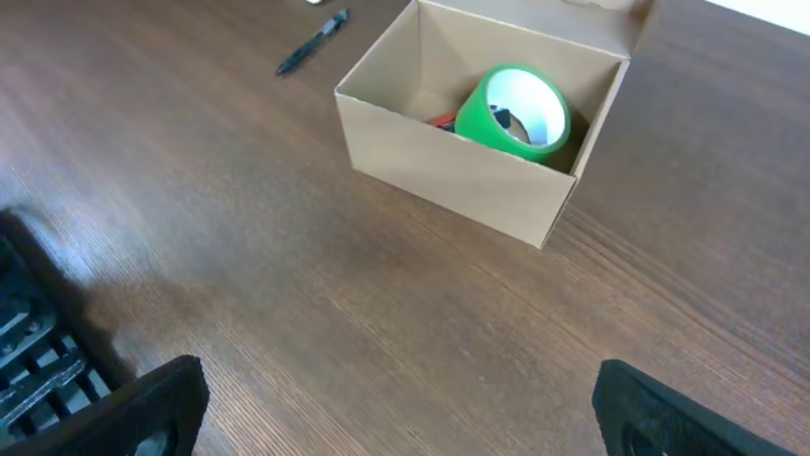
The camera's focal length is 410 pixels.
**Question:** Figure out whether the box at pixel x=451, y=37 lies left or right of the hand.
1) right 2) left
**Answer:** 1

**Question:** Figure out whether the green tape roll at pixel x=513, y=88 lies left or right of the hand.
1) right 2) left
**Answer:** 1

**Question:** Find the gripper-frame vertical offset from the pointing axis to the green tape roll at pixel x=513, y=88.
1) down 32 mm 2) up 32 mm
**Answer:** 2

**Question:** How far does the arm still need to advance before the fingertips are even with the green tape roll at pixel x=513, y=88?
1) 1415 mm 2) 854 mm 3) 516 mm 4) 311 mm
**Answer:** 4

